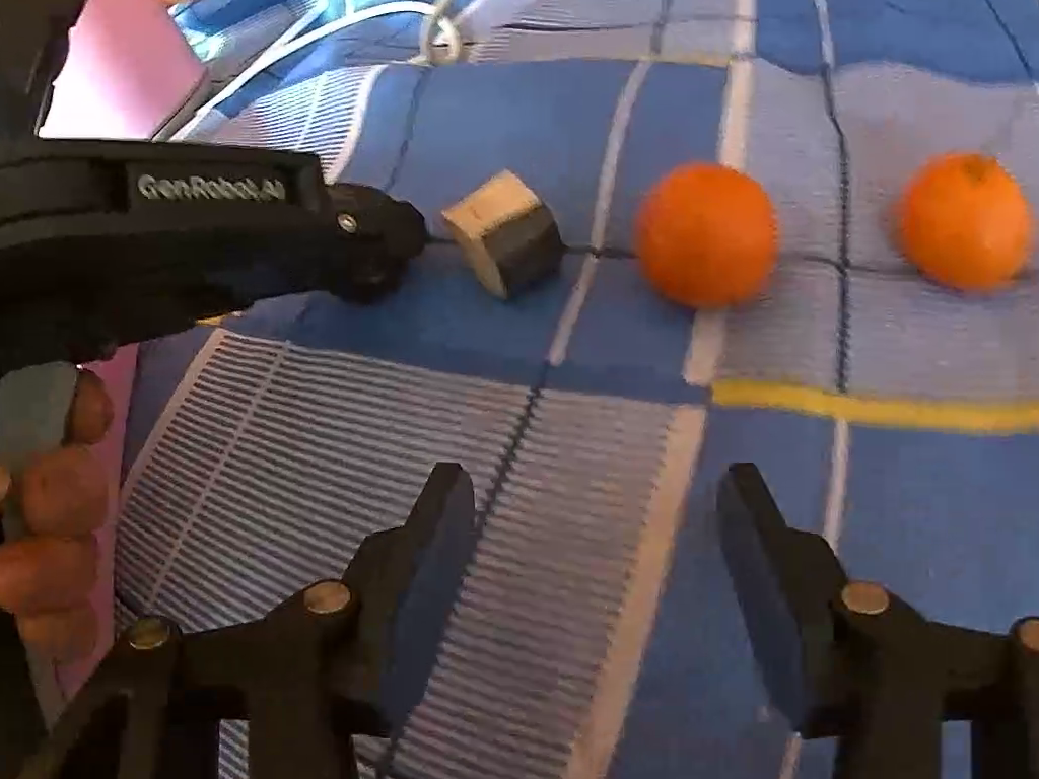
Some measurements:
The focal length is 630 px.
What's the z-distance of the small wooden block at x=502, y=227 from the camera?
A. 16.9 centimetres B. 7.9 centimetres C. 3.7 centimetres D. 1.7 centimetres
A.
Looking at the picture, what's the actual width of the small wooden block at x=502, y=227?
2.7 centimetres
